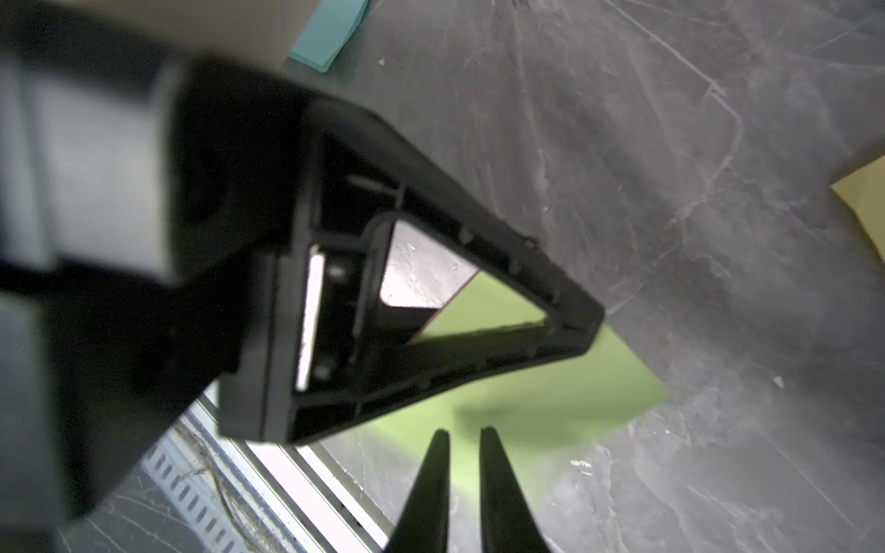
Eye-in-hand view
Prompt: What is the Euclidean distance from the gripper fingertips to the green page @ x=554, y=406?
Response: 32 millimeters

